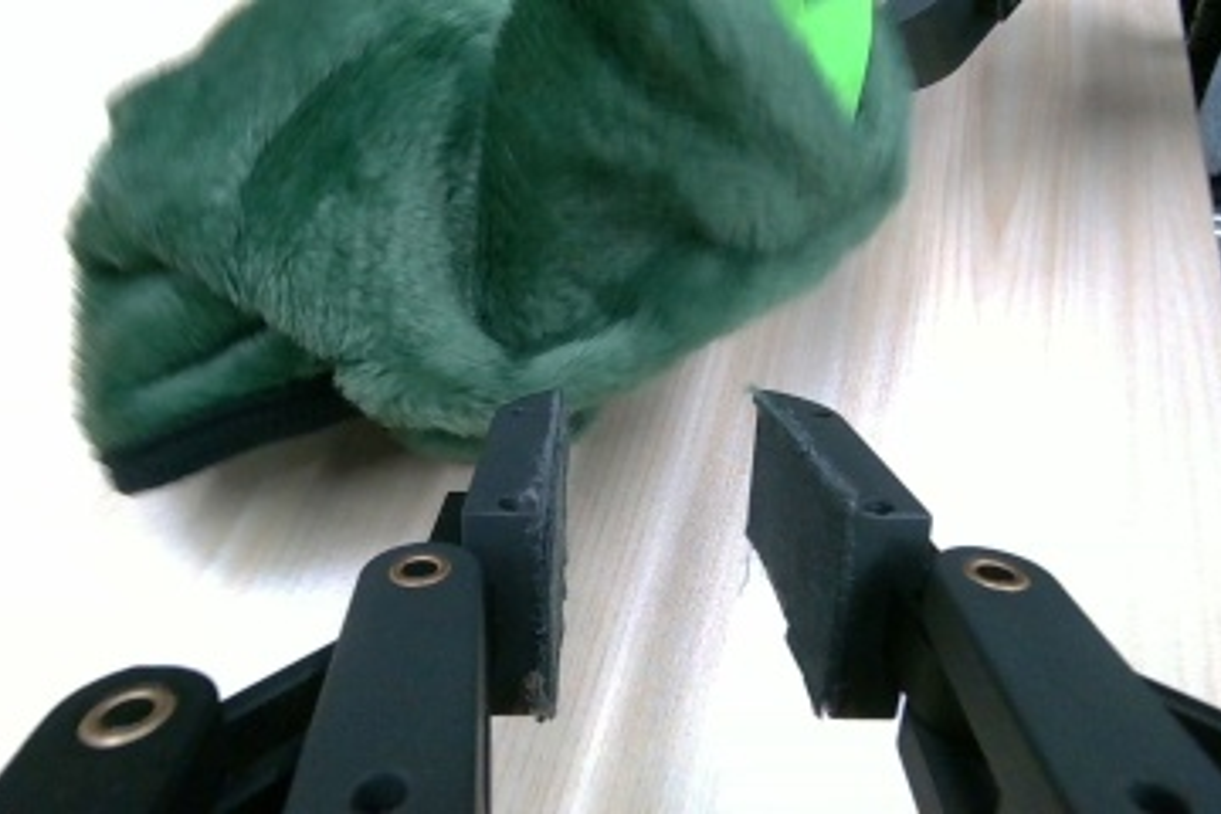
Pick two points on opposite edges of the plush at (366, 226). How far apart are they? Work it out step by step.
Physical size ~ 16.0 cm
Edges: (76, 258), (902, 169)
Size in pixels = sqrt((902 - 76)**2 + (258 - 169)**2) = 831 px
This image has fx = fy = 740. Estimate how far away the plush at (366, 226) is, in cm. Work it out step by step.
Distance from the camera = focal length * physical size / size in pixels = 740 * 16.0 / 831 = 14.2 cm
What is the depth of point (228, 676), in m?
0.146
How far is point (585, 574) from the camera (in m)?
0.161
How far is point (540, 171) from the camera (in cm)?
13.3
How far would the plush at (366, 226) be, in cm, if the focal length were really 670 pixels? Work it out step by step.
Distance from the camera = focal length * physical size / size in pixels = 670 * 16.0 / 831 = 12.9 cm
